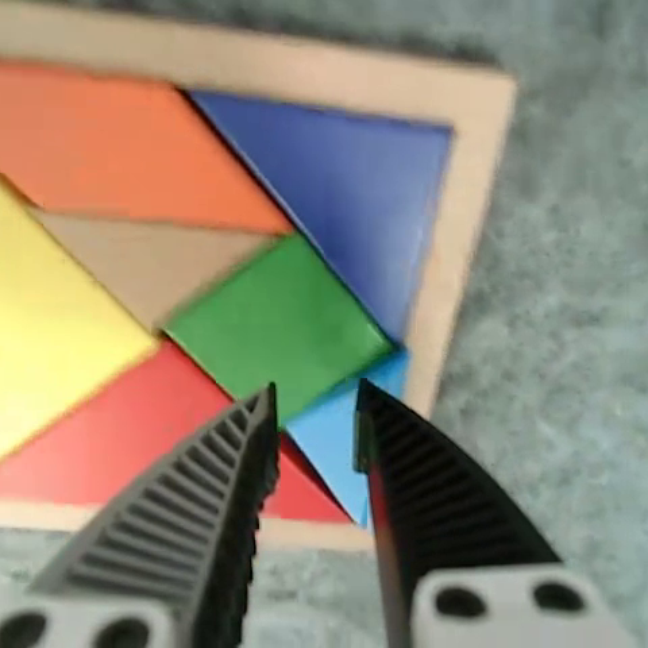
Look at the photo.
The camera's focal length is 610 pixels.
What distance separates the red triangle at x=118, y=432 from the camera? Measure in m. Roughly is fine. Estimated at 0.14 meters.
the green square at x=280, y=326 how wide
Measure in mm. Approximately 34 millimeters.
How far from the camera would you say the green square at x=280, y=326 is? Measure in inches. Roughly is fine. About 5 inches from the camera.
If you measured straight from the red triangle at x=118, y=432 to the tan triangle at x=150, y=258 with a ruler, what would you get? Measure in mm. ~44 millimeters
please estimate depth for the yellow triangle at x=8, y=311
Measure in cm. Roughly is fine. Close to 12 centimeters.
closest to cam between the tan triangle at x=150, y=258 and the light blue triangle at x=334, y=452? The tan triangle is closest.
